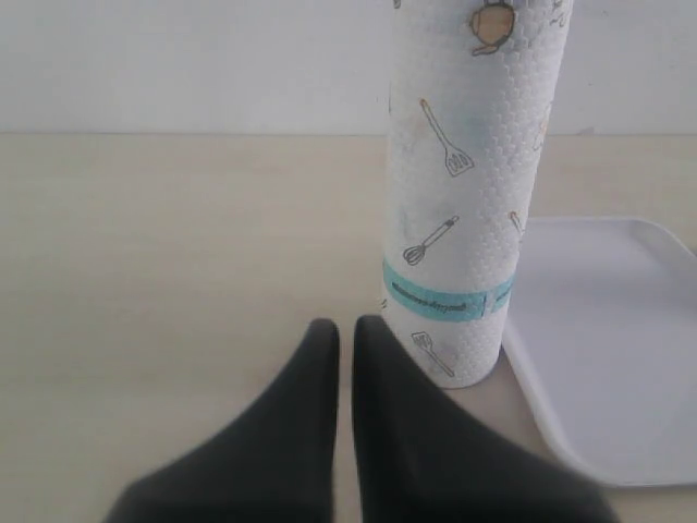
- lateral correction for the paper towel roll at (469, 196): right
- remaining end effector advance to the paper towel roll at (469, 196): 6.0 inches
